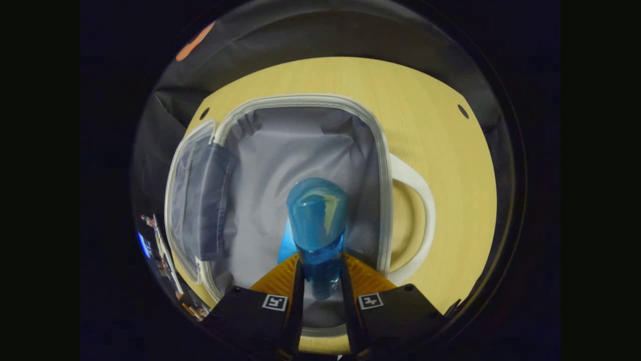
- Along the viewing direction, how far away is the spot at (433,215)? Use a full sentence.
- The range from the camera to the spot at (433,215) is 151 mm.
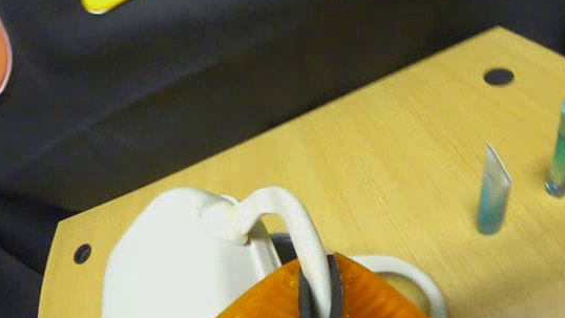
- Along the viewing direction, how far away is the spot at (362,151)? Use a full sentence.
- The range from the camera to the spot at (362,151) is 423 mm.
